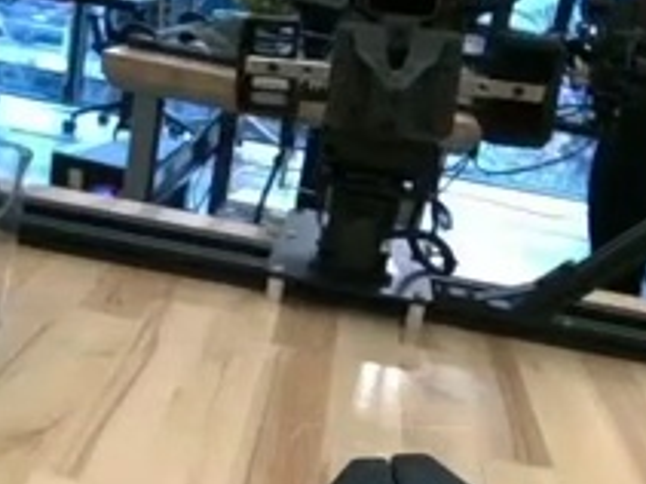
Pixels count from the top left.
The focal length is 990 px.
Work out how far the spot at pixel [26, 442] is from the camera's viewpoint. 18.8 in.
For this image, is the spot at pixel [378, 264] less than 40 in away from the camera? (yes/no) Yes.
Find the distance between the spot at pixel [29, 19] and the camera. 141.4 in.
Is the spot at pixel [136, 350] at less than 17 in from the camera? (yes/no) No.
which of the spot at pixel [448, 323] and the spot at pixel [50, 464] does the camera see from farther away The spot at pixel [448, 323].
